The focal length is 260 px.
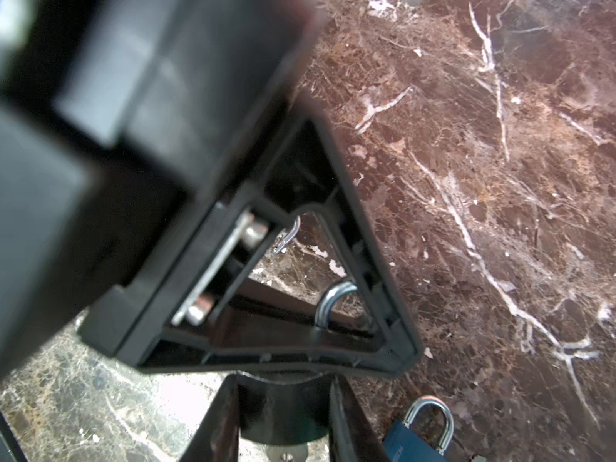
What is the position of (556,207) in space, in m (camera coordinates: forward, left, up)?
(0.247, -0.211, 0.019)

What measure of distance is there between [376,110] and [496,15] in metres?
0.172

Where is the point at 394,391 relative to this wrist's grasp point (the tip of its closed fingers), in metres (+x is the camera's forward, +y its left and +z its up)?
(0.101, -0.074, -0.056)

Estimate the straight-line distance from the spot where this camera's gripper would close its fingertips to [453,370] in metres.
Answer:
0.168

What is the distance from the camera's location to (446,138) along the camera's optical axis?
0.253 meters

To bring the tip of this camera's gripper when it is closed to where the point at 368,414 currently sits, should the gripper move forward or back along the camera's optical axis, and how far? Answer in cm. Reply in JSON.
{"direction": "forward", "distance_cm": 9.5}

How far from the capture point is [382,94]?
0.259 m

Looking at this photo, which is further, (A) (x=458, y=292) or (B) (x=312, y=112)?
(A) (x=458, y=292)

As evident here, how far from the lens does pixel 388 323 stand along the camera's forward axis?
0.077 m

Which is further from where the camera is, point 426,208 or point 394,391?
point 426,208

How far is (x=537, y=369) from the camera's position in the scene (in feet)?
0.689

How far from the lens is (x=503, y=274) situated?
0.742 ft

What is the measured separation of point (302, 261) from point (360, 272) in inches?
5.65

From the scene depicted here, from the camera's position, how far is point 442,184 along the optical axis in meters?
0.241

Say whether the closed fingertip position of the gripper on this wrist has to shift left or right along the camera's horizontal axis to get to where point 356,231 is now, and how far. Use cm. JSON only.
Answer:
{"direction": "right", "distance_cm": 2.2}

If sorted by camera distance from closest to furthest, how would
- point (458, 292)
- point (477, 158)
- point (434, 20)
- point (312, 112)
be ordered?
1. point (312, 112)
2. point (458, 292)
3. point (477, 158)
4. point (434, 20)

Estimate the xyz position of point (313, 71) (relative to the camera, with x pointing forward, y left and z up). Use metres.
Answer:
(0.258, -0.004, 0.145)

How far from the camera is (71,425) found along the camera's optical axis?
0.160 metres

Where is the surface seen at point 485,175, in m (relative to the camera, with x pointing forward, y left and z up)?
(0.248, -0.154, 0.045)

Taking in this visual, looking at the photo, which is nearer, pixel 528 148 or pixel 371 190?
pixel 371 190

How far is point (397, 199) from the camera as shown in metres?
0.233

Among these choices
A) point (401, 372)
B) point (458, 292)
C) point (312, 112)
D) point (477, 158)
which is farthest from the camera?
point (477, 158)

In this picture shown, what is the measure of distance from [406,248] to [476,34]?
0.228 m

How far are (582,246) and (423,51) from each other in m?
0.215

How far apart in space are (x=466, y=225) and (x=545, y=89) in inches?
6.35

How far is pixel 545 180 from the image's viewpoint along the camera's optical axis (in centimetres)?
25.3

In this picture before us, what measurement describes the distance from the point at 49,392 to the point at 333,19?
0.392m
